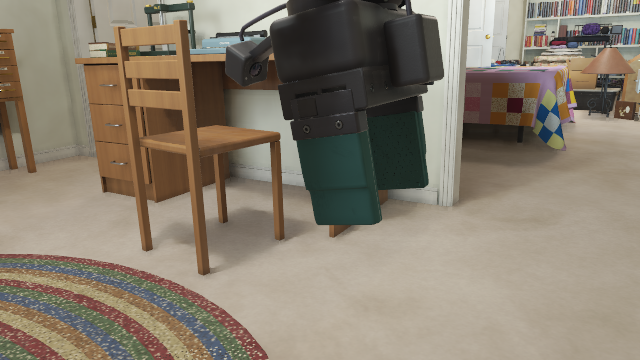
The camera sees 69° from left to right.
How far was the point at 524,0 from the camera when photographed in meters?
8.702

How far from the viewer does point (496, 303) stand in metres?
1.422

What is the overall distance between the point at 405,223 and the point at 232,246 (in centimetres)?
77.8

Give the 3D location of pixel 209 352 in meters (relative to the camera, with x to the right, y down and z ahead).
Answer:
(-0.288, 0.449, 1.213)

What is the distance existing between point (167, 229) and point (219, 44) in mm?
1057

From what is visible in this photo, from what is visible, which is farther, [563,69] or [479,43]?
[479,43]

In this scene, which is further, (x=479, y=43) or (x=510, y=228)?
(x=479, y=43)

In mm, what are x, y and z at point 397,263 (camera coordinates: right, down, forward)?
(285, 307, 1710)

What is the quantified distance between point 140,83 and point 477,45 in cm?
505.6

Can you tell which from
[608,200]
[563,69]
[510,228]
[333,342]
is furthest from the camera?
[563,69]

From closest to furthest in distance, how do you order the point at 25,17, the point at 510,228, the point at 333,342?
the point at 333,342 → the point at 510,228 → the point at 25,17

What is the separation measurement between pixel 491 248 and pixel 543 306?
43.6 centimetres

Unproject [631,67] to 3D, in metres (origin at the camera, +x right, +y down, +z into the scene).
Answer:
(3.416, -1.234, 5.105)

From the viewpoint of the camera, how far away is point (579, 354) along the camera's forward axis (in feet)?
3.856

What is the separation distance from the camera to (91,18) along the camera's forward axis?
354.7cm

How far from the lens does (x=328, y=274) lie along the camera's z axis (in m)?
1.636

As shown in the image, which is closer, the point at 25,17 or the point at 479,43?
the point at 25,17

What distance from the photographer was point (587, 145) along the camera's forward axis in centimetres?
373.4

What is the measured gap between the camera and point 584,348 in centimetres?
119.8

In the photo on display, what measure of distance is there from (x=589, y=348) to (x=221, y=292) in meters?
1.071

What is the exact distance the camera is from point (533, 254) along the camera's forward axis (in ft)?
5.769

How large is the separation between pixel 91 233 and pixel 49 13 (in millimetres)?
2297

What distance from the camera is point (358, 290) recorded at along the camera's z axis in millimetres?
1520
